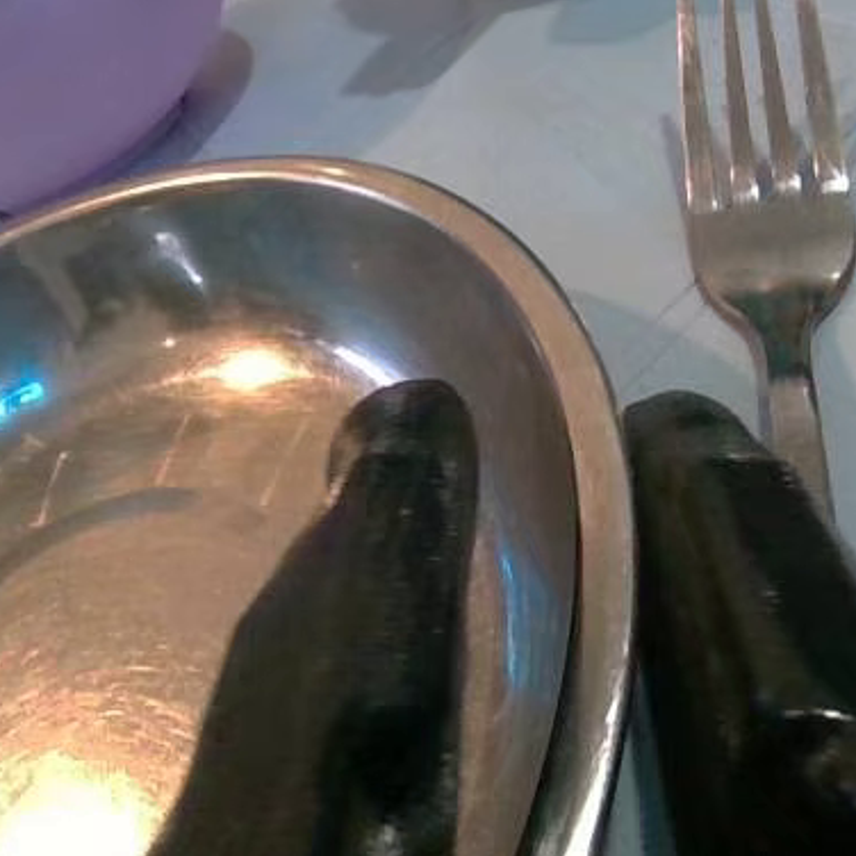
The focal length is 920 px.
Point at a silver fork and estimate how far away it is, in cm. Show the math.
Position in the image: (768, 224)
Edges: (687, 239), (851, 211)
Apparent size = sqrt((851 - 687)**2 + (239 - 211)**2) = 166 px
True size ~ 2.3 cm
Depth = focal length * true size / apparent size = 920 * 2.3 / 166 = 12.7 cm
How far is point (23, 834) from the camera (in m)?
0.12
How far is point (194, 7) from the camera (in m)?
0.23
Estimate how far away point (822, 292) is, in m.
0.12
